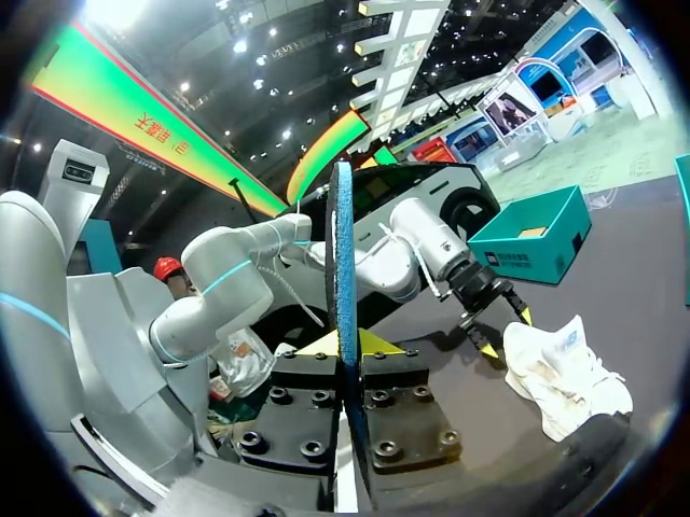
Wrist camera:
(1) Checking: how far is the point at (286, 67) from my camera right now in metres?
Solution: 4.2 metres, roughly.
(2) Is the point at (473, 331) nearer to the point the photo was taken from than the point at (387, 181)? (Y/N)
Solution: Y
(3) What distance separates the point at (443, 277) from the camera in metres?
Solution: The point at (443, 277) sits about 0.4 metres away.
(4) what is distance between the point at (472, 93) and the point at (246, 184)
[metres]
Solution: It's about 8.5 metres.
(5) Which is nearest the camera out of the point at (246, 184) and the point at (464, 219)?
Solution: That's the point at (464, 219).
